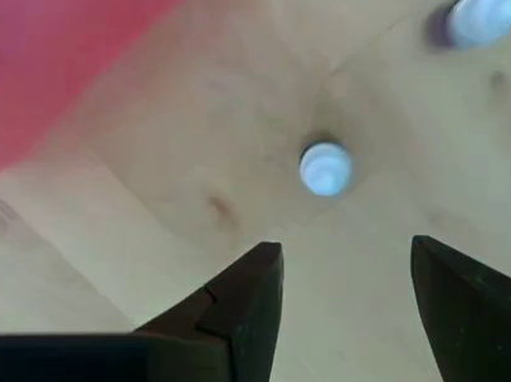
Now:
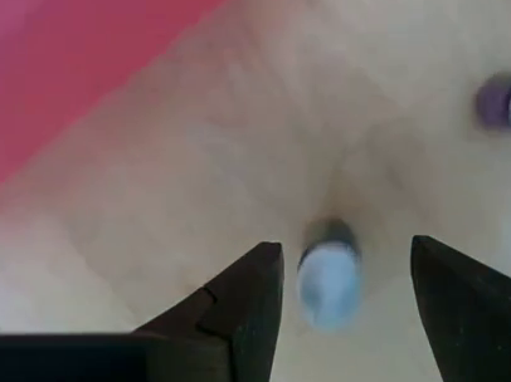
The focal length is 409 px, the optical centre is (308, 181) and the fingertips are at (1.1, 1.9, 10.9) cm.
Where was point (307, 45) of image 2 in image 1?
out of view
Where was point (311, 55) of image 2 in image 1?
out of view
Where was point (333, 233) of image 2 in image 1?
[323, 143]
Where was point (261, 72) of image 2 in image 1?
[252, 16]
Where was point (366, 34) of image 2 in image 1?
out of view
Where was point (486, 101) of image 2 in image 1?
[432, 25]
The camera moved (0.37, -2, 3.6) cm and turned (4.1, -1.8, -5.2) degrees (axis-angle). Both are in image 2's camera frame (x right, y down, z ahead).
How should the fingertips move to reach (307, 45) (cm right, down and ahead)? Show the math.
In image 1: out of view, so can't triangulate
Depth by eye ≈ 12.8 cm
Right of the camera = (x - centre x) × depth / focal length = (307 - 308) × 12.8 / 409 = 0.0 cm
Down from the camera = (y - centre y) × depth / focal length = (45 - 181) × 12.8 / 409 = -4.3 cm
From the fingertips = (right, down, depth) - fingertips = (0.0, -4.3, 12.8) - (1.1, 1.9, 10.9) = (-1.1, -6.2, 1.9) cm
Between the fingers? no
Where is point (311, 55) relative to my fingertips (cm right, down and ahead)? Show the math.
In image 1: out of view, so can't triangulate
Depth by eye ≈ 12.8 cm
Right of the camera = (x - centre x) × depth / focal length = (311 - 308) × 12.8 / 409 = 0.1 cm
Down from the camera = (y - centre y) × depth / focal length = (55 - 181) × 12.8 / 409 = -3.9 cm
From the fingertips = (right, down, depth) - fingertips = (0.1, -3.9, 12.8) - (1.1, 1.9, 10.9) = (-1.0, -5.8, 1.9) cm
Between the fingers? no
